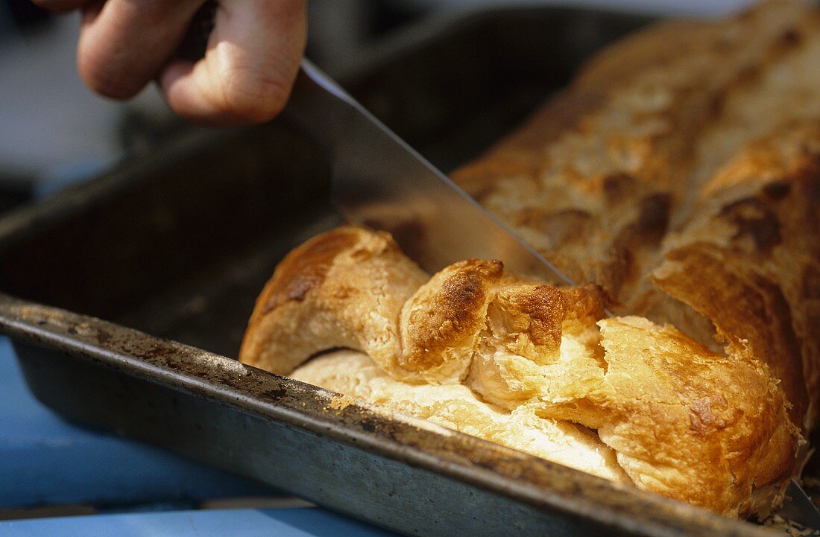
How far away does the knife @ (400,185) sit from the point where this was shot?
32.9 cm.
